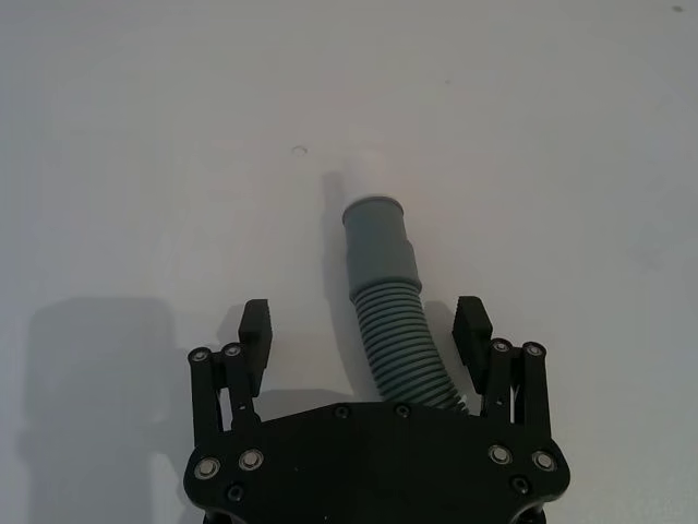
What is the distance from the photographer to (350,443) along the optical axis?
0.340 ft

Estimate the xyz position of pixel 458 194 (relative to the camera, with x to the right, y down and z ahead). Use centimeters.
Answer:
(5.0, -3.1, 19.6)

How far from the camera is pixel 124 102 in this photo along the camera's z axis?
0.738 feet

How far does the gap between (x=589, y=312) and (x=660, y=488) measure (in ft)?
0.21

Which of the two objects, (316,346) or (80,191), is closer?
(316,346)

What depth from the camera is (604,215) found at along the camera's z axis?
190 millimetres

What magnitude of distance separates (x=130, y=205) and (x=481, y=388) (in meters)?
0.17

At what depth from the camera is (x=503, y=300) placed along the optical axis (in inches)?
6.81

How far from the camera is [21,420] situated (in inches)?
6.12

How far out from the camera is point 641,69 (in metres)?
0.23

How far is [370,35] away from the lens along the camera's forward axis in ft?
0.80

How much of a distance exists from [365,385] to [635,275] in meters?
0.12

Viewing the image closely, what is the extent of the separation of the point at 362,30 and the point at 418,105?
0.07 meters

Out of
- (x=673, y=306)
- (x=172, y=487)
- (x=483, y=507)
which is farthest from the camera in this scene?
(x=673, y=306)

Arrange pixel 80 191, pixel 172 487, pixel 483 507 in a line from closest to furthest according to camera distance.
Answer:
pixel 483 507
pixel 172 487
pixel 80 191

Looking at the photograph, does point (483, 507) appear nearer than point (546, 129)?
Yes

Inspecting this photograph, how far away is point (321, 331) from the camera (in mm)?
171

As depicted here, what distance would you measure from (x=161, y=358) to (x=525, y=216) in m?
0.16

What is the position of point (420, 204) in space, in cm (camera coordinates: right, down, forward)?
(3.2, -2.6, 19.4)

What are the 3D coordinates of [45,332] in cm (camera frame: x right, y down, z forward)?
(-12.1, 2.8, 17.0)

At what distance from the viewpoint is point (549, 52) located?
0.768 feet

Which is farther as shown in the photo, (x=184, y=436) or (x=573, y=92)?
(x=573, y=92)

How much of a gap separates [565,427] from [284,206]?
143 millimetres
